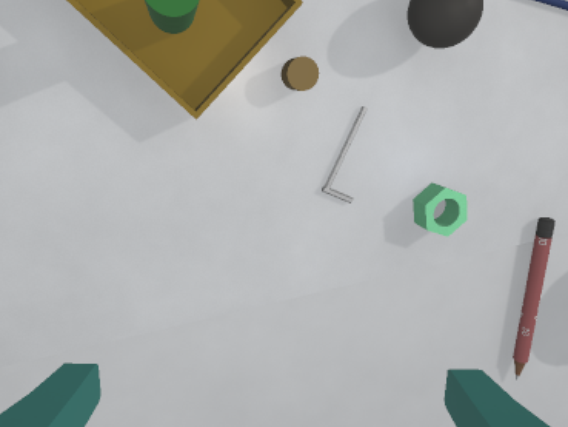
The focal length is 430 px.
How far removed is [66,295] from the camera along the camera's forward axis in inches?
8.60

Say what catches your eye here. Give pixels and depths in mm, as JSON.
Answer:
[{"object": "hex key", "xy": [340, 159], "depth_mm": 230}, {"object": "cap", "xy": [300, 73], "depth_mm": 202}, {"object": "pen", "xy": [533, 292], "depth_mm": 283}, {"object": "ball", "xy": [445, 10], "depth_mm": 191}, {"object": "nut", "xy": [448, 215], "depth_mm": 254}]

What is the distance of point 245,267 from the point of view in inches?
9.38

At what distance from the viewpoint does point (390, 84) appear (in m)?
0.228

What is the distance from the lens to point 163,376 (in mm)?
246

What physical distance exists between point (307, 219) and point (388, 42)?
102mm

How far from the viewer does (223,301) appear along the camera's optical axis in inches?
9.48

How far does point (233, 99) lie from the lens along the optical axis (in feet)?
0.691

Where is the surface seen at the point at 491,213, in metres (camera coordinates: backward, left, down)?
(-0.268, -0.128, 0.000)

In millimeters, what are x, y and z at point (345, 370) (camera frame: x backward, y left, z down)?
(-276, -39, 99)

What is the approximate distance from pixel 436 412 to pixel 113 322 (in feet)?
0.740

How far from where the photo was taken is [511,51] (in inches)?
9.45

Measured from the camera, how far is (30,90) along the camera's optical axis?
0.618 feet

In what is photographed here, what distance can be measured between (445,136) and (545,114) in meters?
0.066
